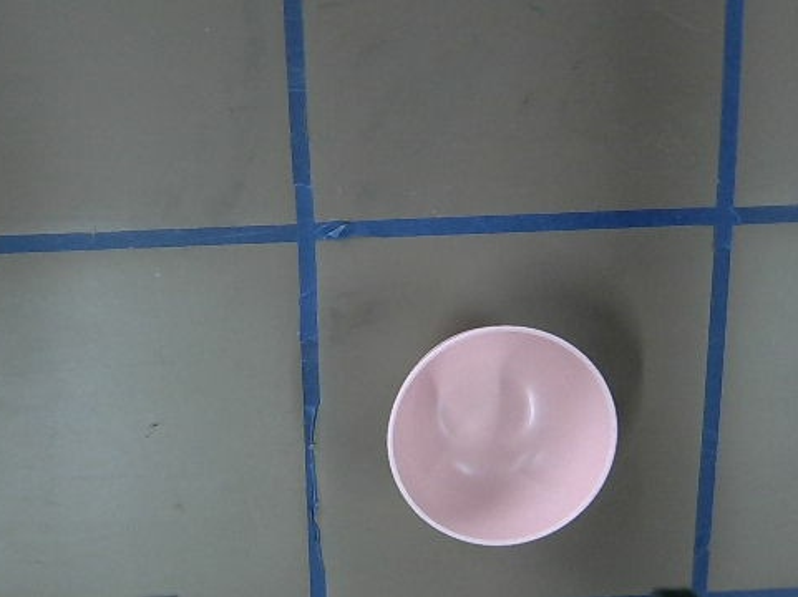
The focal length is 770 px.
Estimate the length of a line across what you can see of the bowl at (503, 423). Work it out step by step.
Physical size ≈ 11.8 cm
Edges: (389, 435), (616, 435)
Apparent size = 616 - 389 = 227 px
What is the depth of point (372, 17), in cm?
40.7
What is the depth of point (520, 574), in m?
0.475
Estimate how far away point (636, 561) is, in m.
0.475
